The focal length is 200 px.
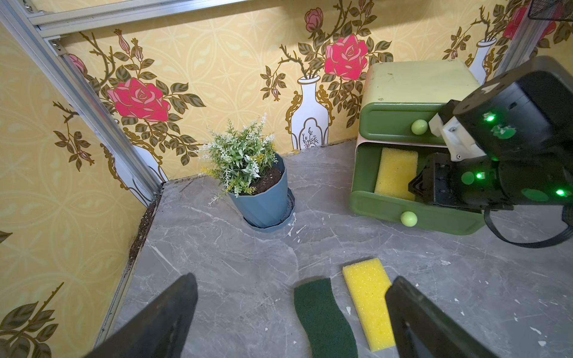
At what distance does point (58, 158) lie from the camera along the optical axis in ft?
1.284

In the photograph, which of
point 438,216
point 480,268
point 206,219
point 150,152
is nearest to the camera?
point 438,216

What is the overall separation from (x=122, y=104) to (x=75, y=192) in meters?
0.218

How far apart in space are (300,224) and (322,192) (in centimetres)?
10.8

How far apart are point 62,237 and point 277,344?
1.405ft

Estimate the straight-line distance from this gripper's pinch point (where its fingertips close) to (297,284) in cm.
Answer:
31.3

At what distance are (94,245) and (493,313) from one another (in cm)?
73.6

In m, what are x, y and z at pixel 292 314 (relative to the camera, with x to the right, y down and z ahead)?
(0.007, 0.225, 0.340)

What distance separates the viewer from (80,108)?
44.4 centimetres

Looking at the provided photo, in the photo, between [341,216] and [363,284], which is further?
[341,216]

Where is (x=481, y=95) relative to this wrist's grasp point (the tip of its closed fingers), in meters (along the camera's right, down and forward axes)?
(0.158, -0.110, 0.069)

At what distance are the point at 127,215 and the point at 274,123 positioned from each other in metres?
0.465

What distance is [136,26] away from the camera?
41.9 centimetres

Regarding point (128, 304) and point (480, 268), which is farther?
point (128, 304)

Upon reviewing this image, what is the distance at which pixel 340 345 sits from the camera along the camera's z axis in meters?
0.289

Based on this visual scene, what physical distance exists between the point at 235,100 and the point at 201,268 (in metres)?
0.401

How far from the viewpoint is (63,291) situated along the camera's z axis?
351 millimetres

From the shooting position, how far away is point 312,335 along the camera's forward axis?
0.987 feet

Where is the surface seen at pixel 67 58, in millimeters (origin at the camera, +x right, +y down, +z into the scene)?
(-464, -228, 420)

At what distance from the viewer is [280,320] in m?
0.336

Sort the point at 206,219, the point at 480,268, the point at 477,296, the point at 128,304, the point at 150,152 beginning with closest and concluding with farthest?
1. the point at 477,296
2. the point at 480,268
3. the point at 128,304
4. the point at 206,219
5. the point at 150,152

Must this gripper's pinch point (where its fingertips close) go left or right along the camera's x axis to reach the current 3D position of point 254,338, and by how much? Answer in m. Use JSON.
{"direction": "left", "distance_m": 0.056}

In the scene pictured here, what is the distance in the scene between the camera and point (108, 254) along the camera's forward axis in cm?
45.1

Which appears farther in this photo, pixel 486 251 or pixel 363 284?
pixel 486 251

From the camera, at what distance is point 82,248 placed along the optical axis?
1.309 ft

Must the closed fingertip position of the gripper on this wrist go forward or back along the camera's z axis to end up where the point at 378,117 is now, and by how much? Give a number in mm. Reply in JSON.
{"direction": "forward", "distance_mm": 198}

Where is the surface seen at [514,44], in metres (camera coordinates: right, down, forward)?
(0.695, -0.371, 0.612)
